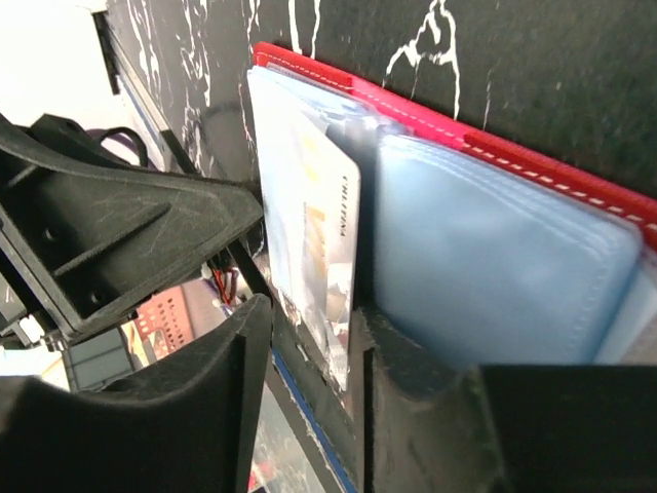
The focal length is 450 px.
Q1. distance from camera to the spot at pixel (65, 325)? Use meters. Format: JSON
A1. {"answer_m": 0.166}

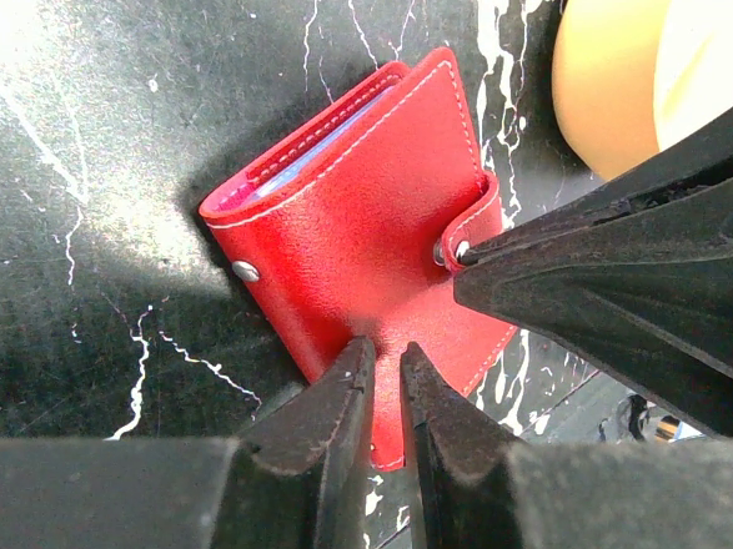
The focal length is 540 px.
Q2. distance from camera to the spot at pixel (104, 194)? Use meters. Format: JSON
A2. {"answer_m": 0.109}

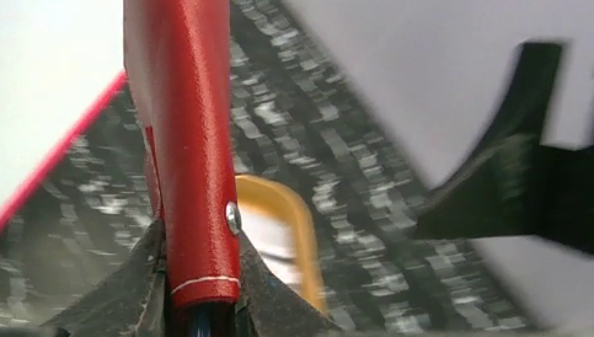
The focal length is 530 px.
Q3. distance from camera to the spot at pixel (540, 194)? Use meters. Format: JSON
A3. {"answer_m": 0.292}

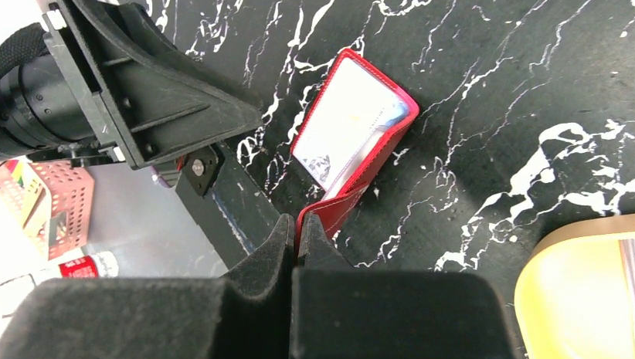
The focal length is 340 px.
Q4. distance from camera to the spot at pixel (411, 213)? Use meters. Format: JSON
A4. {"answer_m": 0.247}

